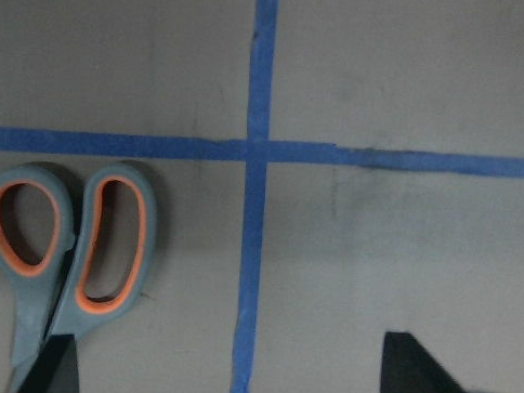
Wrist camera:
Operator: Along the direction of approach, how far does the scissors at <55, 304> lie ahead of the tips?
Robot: About 6.7 cm.
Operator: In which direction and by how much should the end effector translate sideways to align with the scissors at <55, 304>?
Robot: Left by 7.5 cm.
